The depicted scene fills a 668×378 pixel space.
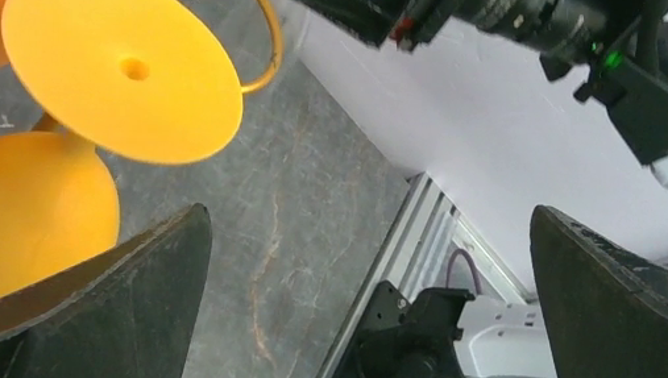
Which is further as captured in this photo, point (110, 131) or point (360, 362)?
point (360, 362)

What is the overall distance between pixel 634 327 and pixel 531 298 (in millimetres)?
879

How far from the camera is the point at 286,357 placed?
0.59m

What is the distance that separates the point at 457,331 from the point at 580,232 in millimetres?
437

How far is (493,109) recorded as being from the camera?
73.5 cm

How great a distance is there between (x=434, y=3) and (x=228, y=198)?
36.4 centimetres

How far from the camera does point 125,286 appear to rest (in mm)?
102

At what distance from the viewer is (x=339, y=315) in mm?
654

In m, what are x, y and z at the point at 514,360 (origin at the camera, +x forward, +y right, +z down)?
(0.507, 0.162, 0.152)

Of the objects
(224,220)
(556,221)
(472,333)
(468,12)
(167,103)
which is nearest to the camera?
(556,221)

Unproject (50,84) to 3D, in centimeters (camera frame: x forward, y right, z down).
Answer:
(15.7, -7.6, -2.8)

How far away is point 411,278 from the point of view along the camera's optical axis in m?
0.75

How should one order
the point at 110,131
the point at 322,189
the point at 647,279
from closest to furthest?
the point at 647,279 < the point at 110,131 < the point at 322,189

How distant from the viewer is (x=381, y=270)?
2.364ft

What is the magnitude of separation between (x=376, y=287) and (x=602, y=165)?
0.34m

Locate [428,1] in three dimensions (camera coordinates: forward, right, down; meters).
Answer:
(0.306, 0.053, -0.104)

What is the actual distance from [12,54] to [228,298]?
17.36 inches

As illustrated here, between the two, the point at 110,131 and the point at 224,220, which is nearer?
the point at 110,131

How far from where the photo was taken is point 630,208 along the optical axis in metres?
0.74

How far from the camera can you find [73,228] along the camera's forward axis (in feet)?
0.74

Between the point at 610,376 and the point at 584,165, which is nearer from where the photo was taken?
the point at 610,376

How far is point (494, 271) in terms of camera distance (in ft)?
2.87

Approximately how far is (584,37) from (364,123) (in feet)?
1.58
